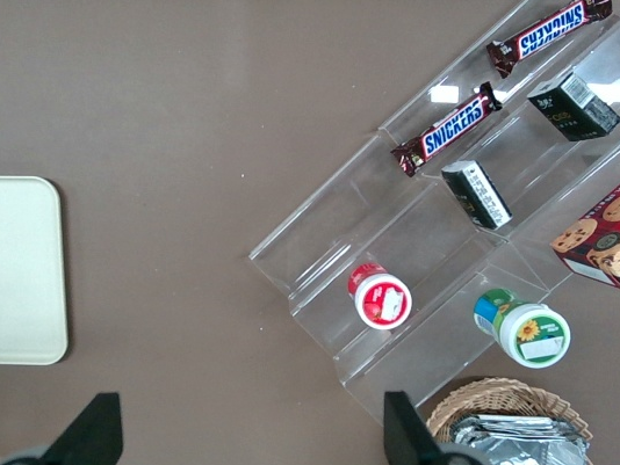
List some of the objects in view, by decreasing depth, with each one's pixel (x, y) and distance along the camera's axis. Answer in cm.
- chocolate bar: [413, 153], 51.1 cm
- chocolate bar: [469, 183], 43.7 cm
- red white small jar: [382, 300], 40.8 cm
- white sunflower-label jar: [534, 335], 37.6 cm

